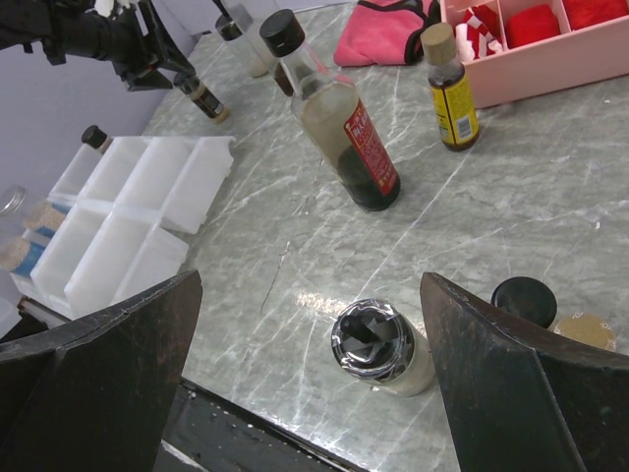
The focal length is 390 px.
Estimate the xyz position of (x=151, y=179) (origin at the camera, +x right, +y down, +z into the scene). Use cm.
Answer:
(-28.4, -9.1, 64.2)

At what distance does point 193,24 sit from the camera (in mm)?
950

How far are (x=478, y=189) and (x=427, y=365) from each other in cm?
20.9

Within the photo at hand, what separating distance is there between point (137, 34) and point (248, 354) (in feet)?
1.569

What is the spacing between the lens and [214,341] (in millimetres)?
502

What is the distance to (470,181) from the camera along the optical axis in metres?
0.444

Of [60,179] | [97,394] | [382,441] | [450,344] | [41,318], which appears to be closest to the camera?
[97,394]

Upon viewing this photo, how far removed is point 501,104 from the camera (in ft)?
1.548

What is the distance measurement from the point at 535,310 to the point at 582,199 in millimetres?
188

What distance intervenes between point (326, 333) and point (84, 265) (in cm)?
39.4

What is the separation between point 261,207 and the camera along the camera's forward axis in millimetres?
575

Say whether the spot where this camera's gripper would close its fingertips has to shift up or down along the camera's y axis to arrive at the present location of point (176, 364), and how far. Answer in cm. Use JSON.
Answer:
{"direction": "down", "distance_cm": 2.4}

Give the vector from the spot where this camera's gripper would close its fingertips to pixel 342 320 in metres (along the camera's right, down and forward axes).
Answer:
(0.022, 0.050, 0.161)

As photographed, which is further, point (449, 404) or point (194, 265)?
point (194, 265)

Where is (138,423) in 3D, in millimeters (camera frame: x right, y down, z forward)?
(-48, 50, 101)

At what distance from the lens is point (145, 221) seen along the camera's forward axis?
55.3 cm

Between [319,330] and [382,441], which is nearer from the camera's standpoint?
[382,441]

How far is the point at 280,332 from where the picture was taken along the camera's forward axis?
46.4 cm

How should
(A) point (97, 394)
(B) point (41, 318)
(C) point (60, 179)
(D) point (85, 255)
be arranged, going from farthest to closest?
(C) point (60, 179) → (B) point (41, 318) → (D) point (85, 255) → (A) point (97, 394)

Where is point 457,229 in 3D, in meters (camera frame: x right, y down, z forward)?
(0.149, -0.005, 0.425)

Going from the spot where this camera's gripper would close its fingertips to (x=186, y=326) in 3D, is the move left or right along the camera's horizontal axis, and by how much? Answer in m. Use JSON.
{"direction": "left", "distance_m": 0.042}

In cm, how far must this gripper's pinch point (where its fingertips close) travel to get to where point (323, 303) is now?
31.3

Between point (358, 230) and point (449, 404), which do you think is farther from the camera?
point (358, 230)

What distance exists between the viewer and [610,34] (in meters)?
0.373

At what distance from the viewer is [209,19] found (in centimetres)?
92.3

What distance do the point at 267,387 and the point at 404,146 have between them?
13.58 inches

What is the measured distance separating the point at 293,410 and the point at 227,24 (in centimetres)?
61.4
